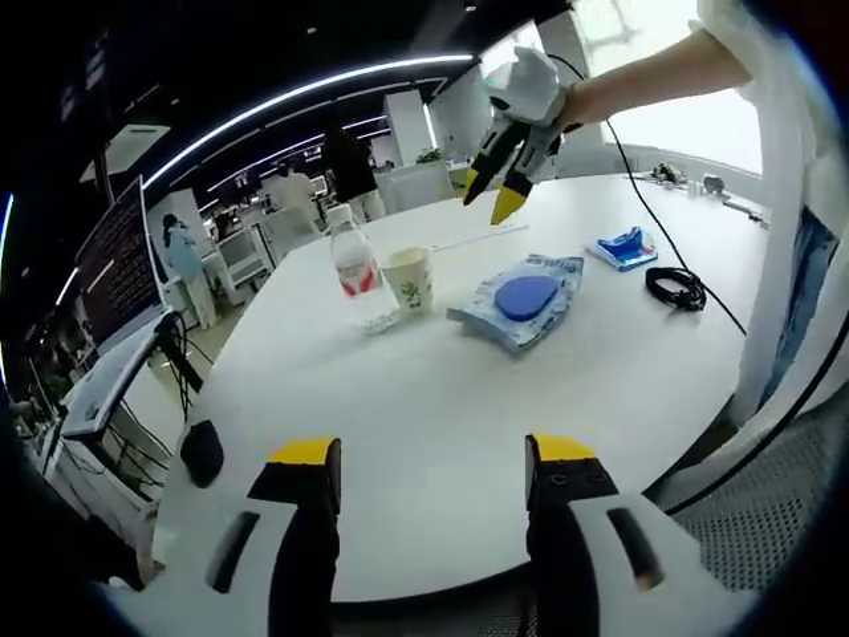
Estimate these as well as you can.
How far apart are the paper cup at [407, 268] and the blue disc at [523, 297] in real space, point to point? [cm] 16
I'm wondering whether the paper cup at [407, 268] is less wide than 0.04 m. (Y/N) N
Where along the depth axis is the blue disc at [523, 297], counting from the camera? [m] 0.35
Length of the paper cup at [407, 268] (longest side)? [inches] 4
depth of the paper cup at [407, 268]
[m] 0.36
